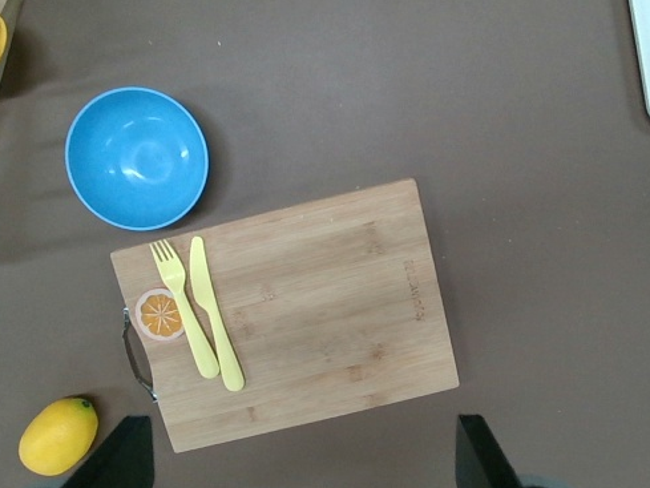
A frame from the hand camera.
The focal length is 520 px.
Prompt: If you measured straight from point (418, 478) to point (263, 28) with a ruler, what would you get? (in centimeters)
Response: Roughly 52.3cm in a straight line.

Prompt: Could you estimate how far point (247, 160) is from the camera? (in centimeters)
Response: 53.6cm, roughly.

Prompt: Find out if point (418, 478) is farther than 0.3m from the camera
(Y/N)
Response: Y

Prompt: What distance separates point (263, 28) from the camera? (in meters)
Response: Around 0.513m.

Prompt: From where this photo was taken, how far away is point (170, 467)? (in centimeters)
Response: About 59.6cm from the camera.

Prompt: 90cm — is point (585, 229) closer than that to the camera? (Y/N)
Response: Y

